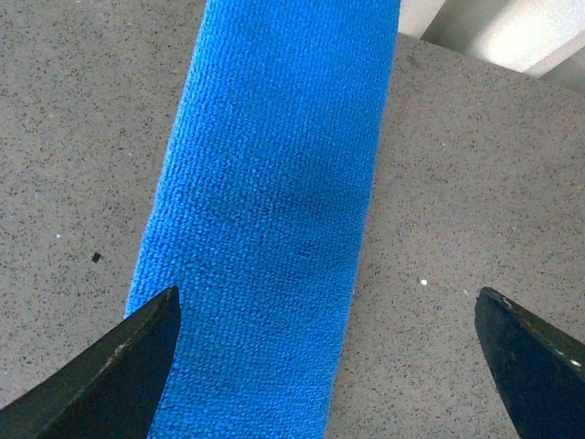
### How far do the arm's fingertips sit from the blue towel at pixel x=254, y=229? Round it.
6 centimetres, roughly.

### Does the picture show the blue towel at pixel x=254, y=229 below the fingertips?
No.

